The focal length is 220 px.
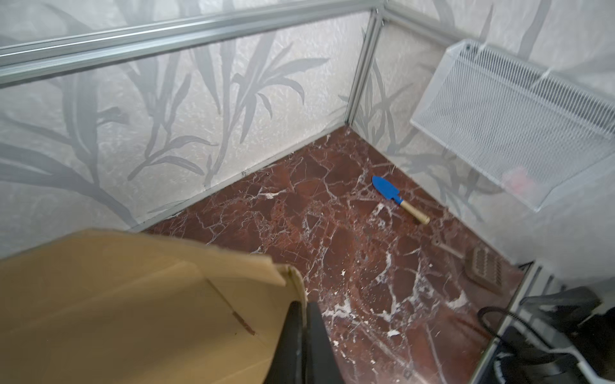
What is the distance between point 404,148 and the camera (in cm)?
78.8

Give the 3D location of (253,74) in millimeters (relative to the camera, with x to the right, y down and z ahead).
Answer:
(-131, -271, 535)

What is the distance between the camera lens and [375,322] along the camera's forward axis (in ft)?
1.620

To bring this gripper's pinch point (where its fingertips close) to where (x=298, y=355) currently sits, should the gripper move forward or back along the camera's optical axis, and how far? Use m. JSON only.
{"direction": "back", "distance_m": 0.028}

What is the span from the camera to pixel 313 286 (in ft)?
1.725

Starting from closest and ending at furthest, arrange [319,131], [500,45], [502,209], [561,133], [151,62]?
[151,62]
[561,133]
[500,45]
[502,209]
[319,131]

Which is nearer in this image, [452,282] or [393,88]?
[452,282]

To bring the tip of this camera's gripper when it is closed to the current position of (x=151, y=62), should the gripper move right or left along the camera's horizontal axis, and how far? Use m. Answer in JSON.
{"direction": "left", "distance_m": 0.280}

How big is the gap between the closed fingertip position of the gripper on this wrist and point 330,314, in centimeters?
45.8

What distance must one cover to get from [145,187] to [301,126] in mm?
496

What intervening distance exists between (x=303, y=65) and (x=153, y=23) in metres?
0.365

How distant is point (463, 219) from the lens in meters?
0.723

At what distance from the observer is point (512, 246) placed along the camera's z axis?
641 millimetres

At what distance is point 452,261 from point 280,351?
680 mm

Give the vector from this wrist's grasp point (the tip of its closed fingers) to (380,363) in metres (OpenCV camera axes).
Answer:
(0.155, 0.288, 0.359)

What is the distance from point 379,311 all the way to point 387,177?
0.401 meters

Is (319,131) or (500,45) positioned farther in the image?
(319,131)

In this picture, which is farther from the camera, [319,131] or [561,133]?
[319,131]

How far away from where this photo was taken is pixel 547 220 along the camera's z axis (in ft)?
1.810

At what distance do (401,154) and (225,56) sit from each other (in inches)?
25.28

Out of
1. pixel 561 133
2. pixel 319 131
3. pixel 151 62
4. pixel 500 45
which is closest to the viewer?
pixel 151 62

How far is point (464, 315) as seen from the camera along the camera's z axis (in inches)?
20.48

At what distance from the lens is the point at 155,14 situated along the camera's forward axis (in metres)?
0.354

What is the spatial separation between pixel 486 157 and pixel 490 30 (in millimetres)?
265

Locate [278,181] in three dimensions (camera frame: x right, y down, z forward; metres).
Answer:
(-0.091, -0.029, 0.689)

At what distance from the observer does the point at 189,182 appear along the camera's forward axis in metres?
0.613

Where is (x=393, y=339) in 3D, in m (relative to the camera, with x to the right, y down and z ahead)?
(0.193, 0.308, 0.480)
